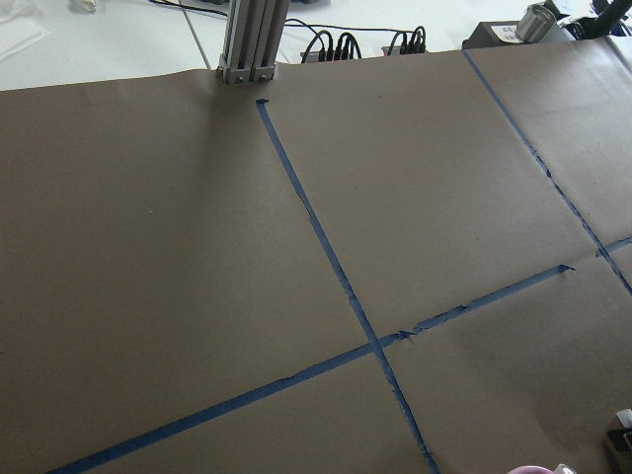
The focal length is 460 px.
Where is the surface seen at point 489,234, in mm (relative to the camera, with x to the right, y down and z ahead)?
(226, -7, 601)

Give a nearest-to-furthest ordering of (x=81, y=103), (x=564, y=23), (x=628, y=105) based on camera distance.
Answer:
(x=81, y=103) → (x=628, y=105) → (x=564, y=23)

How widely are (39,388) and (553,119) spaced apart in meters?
0.802

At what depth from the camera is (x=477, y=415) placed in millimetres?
475

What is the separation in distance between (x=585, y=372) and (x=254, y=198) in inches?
17.25

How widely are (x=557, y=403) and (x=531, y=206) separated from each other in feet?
0.887

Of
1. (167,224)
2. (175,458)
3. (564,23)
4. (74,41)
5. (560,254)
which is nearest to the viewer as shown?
(175,458)

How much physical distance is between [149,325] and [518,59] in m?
0.769

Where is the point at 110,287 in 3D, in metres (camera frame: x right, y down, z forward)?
(-0.194, 0.045, 0.433)

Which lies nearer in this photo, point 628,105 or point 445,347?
point 445,347

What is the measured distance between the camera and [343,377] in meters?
0.454

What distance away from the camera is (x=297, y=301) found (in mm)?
480

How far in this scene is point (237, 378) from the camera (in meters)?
0.426

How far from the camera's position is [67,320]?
0.409 m

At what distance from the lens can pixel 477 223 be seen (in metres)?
0.605

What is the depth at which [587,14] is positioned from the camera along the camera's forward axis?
1142 millimetres

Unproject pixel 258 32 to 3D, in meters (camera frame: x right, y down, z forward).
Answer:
(-0.068, -0.243, 0.537)

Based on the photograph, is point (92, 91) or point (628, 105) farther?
point (628, 105)

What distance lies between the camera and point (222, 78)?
58.8cm

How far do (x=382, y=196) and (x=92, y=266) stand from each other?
0.340 meters

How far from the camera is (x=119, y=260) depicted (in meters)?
0.448

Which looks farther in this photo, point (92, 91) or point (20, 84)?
point (20, 84)

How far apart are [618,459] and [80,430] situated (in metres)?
0.542
